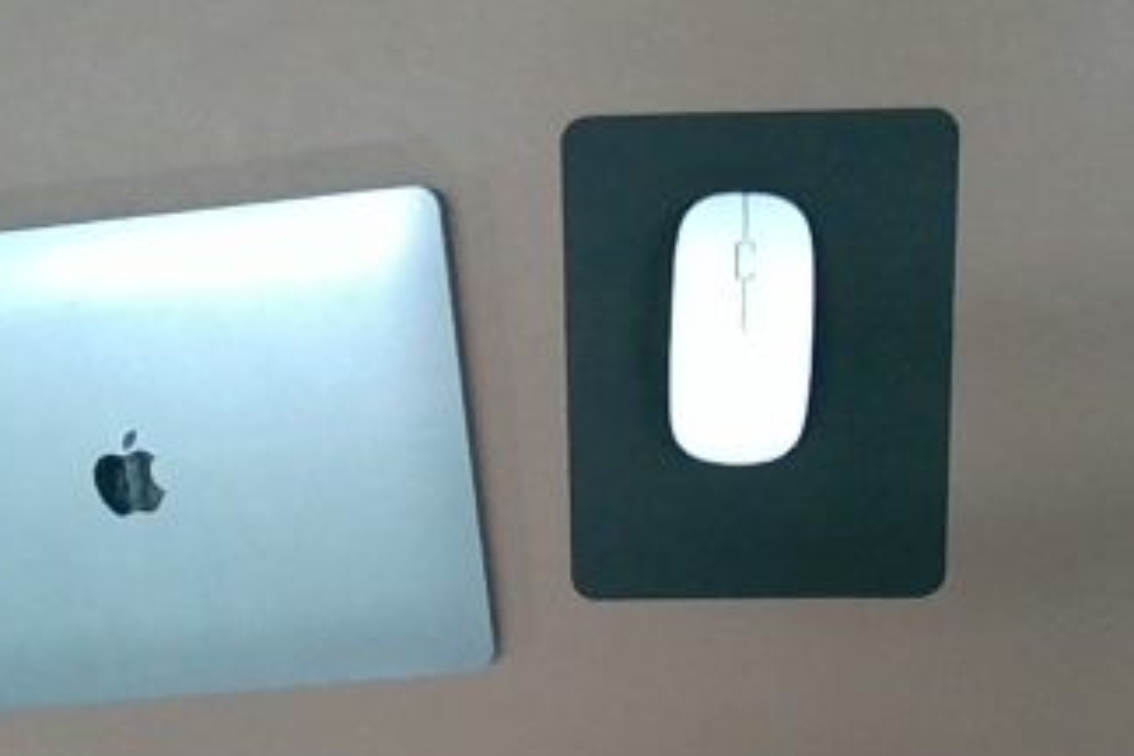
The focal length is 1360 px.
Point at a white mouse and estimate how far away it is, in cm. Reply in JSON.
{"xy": [740, 313], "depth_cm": 55.2}
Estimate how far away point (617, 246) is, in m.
0.57
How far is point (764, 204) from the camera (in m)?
0.55
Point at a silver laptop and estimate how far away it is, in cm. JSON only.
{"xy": [110, 460], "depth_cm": 59.1}
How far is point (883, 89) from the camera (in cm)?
55.6
